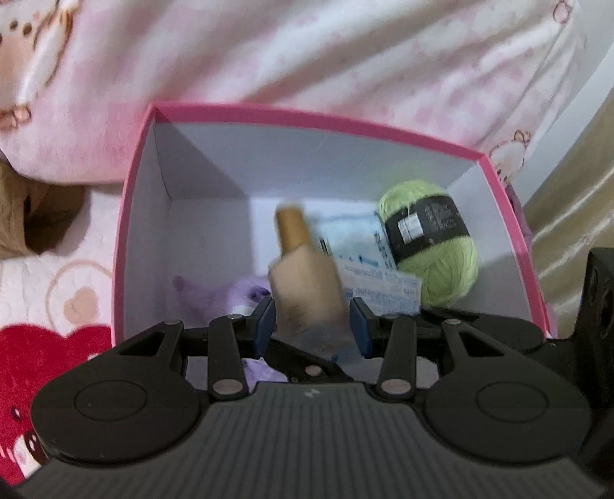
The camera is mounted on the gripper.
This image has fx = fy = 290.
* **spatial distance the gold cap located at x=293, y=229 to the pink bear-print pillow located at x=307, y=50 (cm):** 11.7
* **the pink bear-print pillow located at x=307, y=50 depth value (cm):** 15.0
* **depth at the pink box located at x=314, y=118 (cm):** 17.1
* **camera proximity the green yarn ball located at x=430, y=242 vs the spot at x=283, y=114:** spot at x=283, y=114
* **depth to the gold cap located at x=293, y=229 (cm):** 17.2
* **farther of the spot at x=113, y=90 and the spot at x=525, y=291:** spot at x=525, y=291
